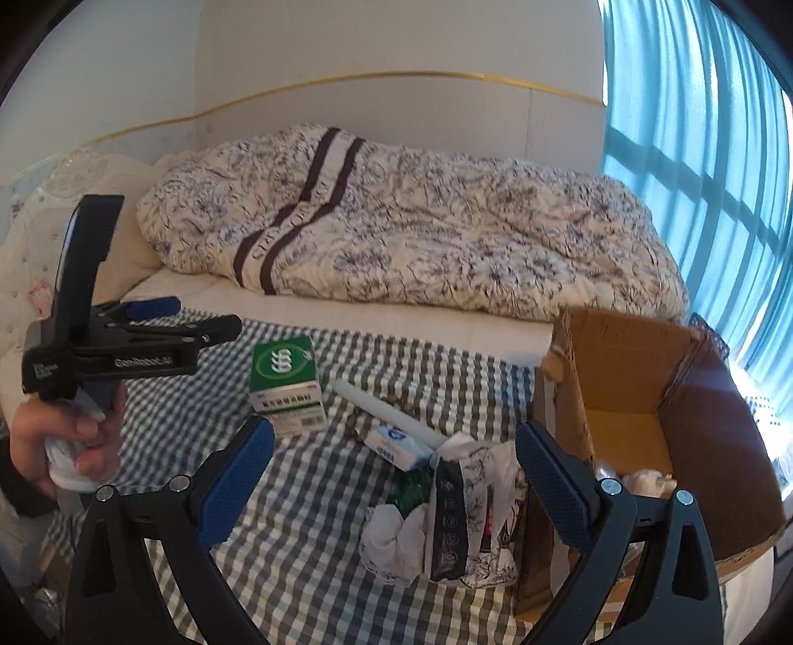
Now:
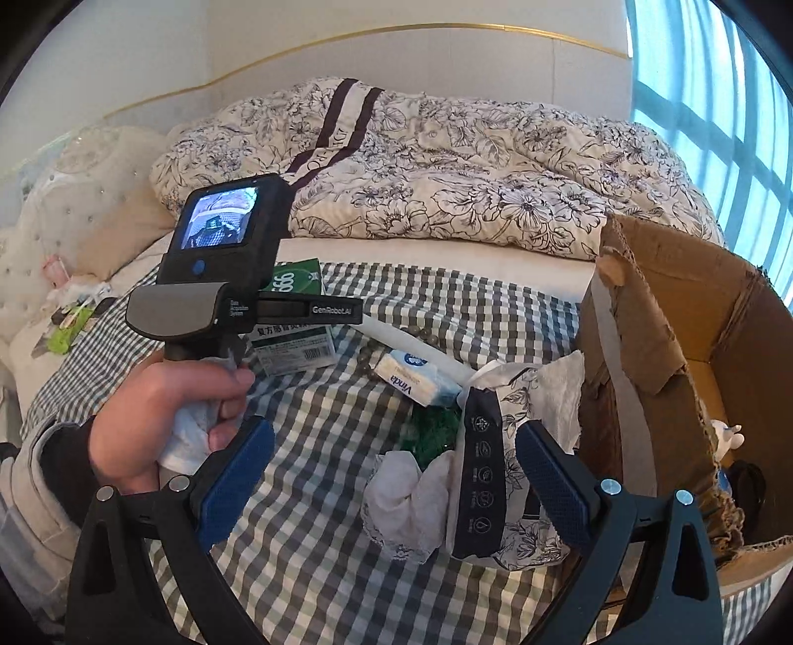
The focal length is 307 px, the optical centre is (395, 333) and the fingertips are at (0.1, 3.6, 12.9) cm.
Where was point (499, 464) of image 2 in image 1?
[461, 514]
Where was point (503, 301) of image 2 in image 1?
[469, 371]
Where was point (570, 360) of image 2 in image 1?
[513, 441]
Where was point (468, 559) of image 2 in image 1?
[442, 581]
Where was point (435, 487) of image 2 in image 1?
[414, 531]
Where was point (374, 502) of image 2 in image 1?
[370, 543]
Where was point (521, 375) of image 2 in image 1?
[477, 451]
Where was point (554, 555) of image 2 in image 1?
[505, 578]
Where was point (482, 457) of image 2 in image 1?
[449, 509]
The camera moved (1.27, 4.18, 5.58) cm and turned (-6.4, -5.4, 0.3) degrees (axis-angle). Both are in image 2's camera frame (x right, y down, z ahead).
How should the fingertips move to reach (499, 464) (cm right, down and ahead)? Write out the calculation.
Match in image 1: (461, 514)
Lens distortion: too large to triangulate
Estimated depth ≈ 15.2 cm
Right of the camera ≈ 5.7 cm
Down from the camera ≈ 7.2 cm
Offset = (right, down, depth) - fingertips = (5.7, 7.2, 15.2) - (0.1, 3.6, 12.9) = (5.6, 3.6, 2.3) cm
Would the fingertips close on that exact spot? no
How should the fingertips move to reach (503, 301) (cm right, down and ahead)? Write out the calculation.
Match in image 1: (469, 371)
Lens distortion: too large to triangulate
Estimated depth ≈ 32.4 cm
Right of the camera ≈ 12.0 cm
Down from the camera ≈ -3.5 cm
Offset = (right, down, depth) - fingertips = (12.0, -3.5, 32.4) - (0.1, 3.6, 12.9) = (11.9, -7.1, 19.5) cm
Would the fingertips close on that exact spot? no
